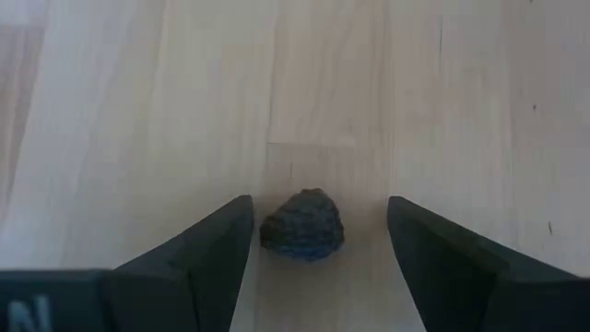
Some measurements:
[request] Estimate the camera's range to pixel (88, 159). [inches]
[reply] 4.5 in
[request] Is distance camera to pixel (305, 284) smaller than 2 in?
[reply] no
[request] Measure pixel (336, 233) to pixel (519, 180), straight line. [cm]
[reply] 7.3 cm
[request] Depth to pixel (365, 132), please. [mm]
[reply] 115 mm
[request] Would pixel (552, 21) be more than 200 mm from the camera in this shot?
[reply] no
